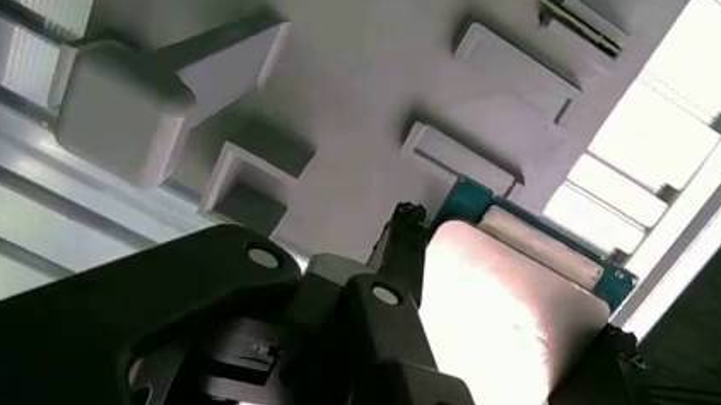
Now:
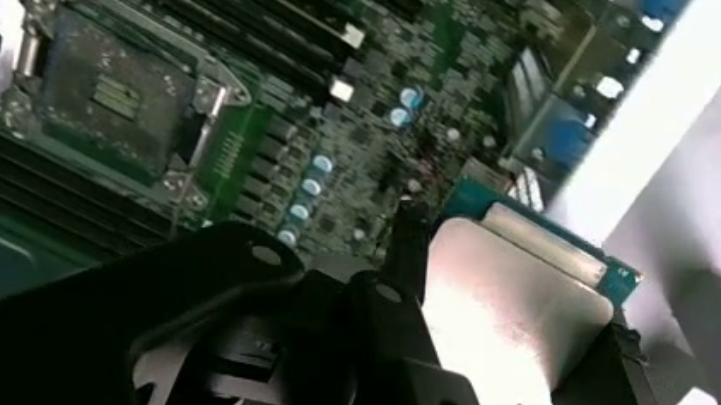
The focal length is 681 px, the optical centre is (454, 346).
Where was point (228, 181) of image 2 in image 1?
out of view
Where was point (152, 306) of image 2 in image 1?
on the gripper
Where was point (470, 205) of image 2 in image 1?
moved
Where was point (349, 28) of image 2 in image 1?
out of view
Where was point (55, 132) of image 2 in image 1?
out of view
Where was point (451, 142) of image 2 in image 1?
out of view
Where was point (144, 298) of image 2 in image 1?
on the gripper
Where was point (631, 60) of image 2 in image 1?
out of view
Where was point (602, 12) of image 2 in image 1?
out of view
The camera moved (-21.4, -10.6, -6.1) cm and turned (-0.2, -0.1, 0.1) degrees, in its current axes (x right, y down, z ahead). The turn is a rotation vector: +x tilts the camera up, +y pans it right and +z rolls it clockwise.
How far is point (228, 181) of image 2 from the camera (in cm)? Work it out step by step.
Same point in image 1: out of view, so can't triangulate
Estimated depth ≈ 31.5 cm
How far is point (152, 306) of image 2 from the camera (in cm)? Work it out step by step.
Same point in image 1: it moves with the camera, so can't triangulate
Estimated depth ≈ 8.6 cm
